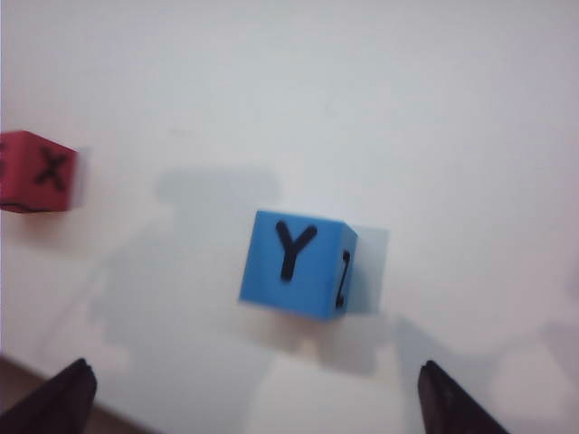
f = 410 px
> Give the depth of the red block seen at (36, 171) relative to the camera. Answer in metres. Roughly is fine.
0.31
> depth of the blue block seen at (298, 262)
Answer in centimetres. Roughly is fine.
22
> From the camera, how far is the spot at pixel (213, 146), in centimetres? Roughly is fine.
31
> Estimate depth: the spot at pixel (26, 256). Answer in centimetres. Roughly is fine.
34
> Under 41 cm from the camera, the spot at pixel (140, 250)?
Yes
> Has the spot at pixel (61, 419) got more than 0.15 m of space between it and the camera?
No
